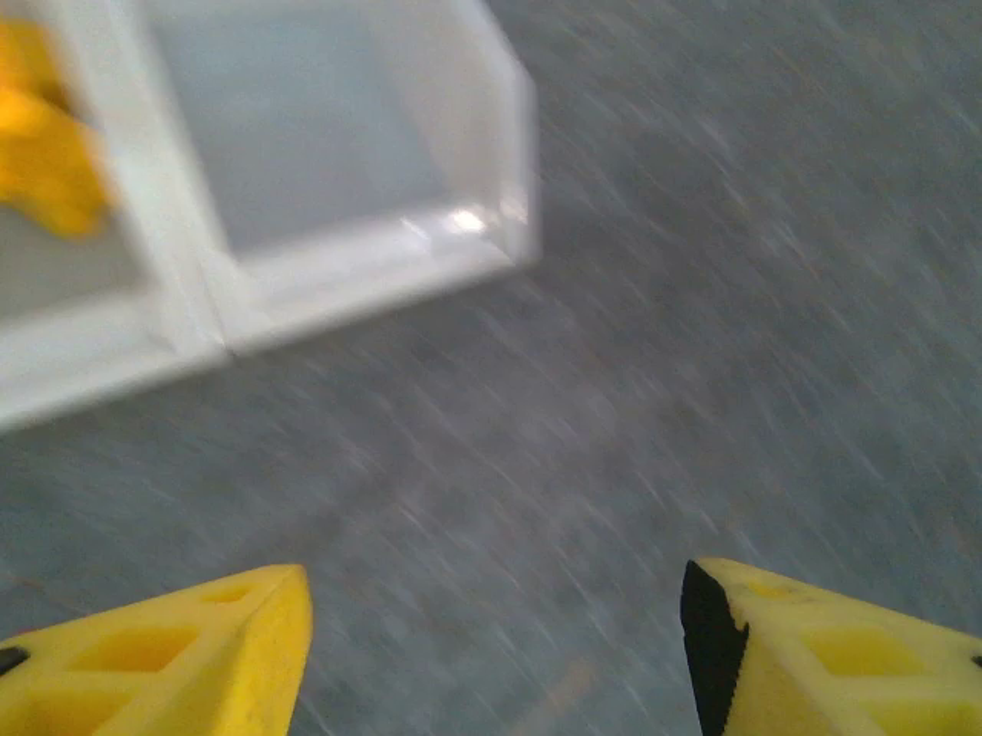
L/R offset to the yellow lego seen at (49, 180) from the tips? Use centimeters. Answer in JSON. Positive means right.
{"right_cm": -15.0}
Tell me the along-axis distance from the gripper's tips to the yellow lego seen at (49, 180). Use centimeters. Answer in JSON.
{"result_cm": 13.9}
